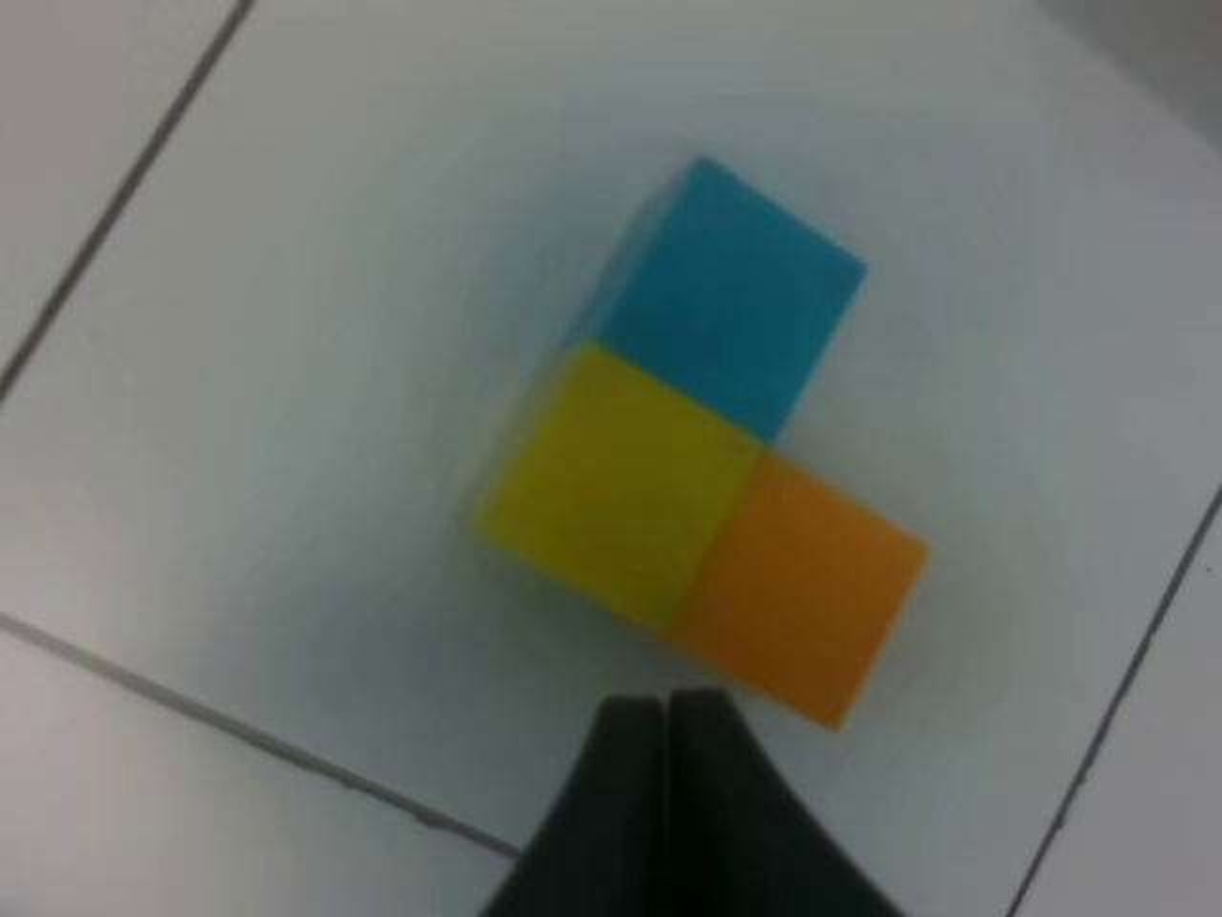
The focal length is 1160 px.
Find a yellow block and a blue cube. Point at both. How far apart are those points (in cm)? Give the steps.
Yellow block: at (617, 495), depth ≈ 20.9 cm
Blue cube: at (722, 295), depth ≈ 21.6 cm
Offset across the image ≈ 4.2 cm
Depth offset = 21.6 - 20.9 = 0.7 cm
Total distance = sqrt(offset across the image^2 + depth offset^2) = sqrt(4.2^2 + 0.7^2) = 4.3 cm
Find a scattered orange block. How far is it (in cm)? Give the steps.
Location: (804, 581)
Edges: (751, 683), (848, 499)
Size in pixels = sqrt((848 - 751)^2 + (683 - 499)^2) = 208 px
Actual size ≈ 4.0 cm
Depth = focal length * actual size / size in pixels = 1160 * 4.0 / 208 = 22.3 cm
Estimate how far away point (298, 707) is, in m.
0.228
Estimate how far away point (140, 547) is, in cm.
22.1
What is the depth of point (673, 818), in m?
0.104
